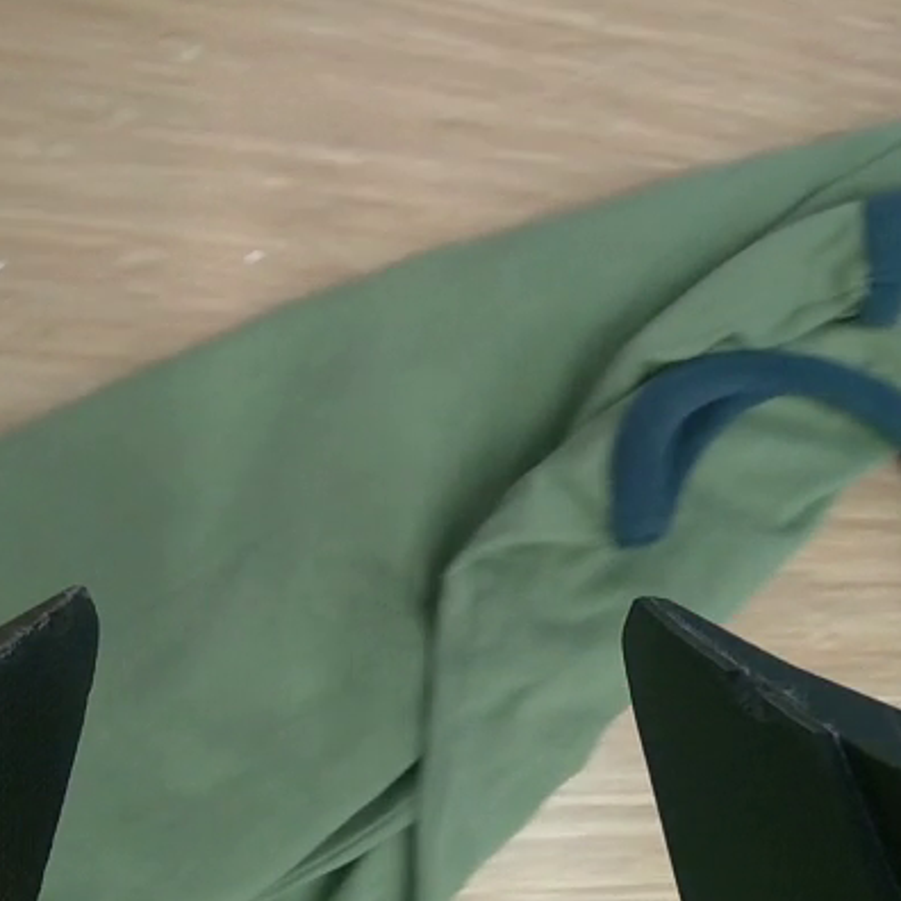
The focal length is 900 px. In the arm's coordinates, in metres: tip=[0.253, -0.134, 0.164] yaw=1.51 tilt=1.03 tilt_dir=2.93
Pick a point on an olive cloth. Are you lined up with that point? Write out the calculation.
Olive cloth: at (365, 528)
Spot straight below the gripper: (263, 623)
Error right in the picture ≈ 0.033 m
Error up in the picture ≈ 0.031 m
Picture right, in the arm's axes = (cos(yaw), sin(yaw)) = (cos(1.51), sin(1.51)) = (0.061, 0.998)
Picture up, in the arm's axes = (-sin(yaw), cos(yaw)) = (-0.998, 0.061)
Move = error right × picture right + error up × picture up = 0.033 × (0.061, 0.998) + 0.031 × (-0.998, 0.061) = (-0.029, 0.035) m
New position = tip + move = (0.253, -0.134) + (-0.029, 0.035) = (0.224, -0.099) m
Length of the move = √((-0.029)² + 0.035²) = 0.045 m
Lined up (within 0.02 m)? 0.045 ≥ 0.02, so no
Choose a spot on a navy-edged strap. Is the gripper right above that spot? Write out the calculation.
Navy-edged strap: at (672, 419)
Spot straight below the gripper: (263, 623)
Error right in the picture ≈ 0.122 m
Error up in the picture ≈ 0.064 m
Picture right, in the arm's axes = (cos(yaw), sin(yaw)) = (cos(1.51), sin(1.51)) = (0.061, 0.998)
Picture up, in the arm's axes = (-sin(yaw), cos(yaw)) = (-0.998, 0.061)
Move = error right × picture right + error up × picture up = 0.122 × (0.061, 0.998) + 0.064 × (-0.998, 0.061) = (-0.056, 0.126) m
New position = tip + move = (0.253, -0.134) + (-0.056, 0.126) = (0.197, -0.008) m
Length of the move = √((-0.056)² + 0.126²) = 0.138 m
Lined up (within 0.02 m)? 0.138 ≥ 0.02, so no
